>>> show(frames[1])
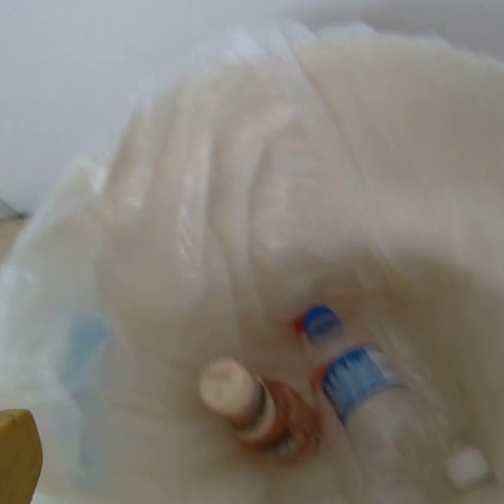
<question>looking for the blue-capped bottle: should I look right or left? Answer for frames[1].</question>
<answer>Right.</answer>
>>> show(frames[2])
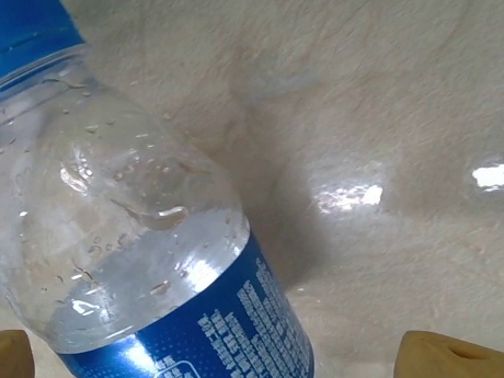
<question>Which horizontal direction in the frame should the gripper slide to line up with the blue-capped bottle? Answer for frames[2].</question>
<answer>Left.</answer>
